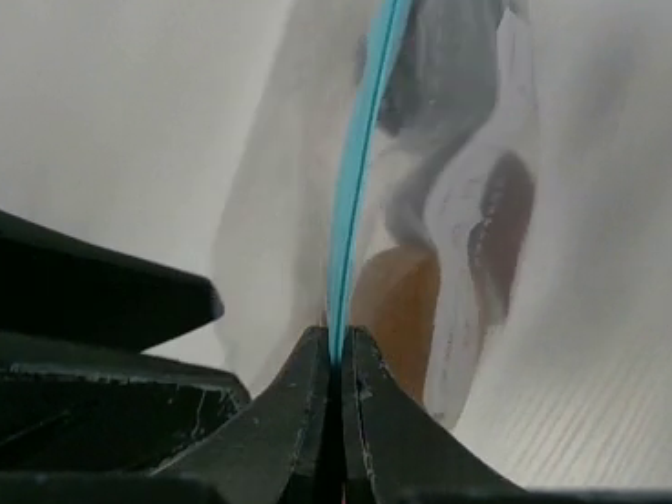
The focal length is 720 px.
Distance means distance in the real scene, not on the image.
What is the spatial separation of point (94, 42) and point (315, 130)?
0.210 m

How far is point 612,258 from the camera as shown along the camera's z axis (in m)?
0.309

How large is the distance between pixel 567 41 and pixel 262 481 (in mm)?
305

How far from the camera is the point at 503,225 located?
13.21 inches

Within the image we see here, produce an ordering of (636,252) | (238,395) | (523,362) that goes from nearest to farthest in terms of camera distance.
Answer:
(238,395)
(636,252)
(523,362)

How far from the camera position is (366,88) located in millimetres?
384

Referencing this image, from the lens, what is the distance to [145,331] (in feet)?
0.704

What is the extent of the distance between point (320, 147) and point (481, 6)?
112 mm

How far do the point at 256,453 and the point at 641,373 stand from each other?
0.846 ft

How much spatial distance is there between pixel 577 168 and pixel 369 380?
0.242 metres

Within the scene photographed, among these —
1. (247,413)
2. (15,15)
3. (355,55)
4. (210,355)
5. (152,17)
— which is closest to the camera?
(247,413)

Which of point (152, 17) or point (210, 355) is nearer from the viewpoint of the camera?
point (210, 355)

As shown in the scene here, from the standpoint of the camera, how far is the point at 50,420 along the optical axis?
15.8cm

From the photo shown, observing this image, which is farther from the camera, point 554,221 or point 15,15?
point 15,15

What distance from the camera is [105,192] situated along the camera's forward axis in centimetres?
48.9

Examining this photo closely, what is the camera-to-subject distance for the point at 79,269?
0.202 meters

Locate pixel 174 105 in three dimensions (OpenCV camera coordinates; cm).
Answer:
(-10.4, -9.5, 46.1)

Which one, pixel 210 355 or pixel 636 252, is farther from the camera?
pixel 210 355

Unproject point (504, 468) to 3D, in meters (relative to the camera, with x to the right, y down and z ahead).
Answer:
(0.078, 0.099, 0.326)

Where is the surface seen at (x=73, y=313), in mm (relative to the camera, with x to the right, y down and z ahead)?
(-75, 17, 207)

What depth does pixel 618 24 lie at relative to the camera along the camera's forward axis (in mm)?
317

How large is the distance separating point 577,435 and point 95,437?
0.221 m

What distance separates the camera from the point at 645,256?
30.2cm
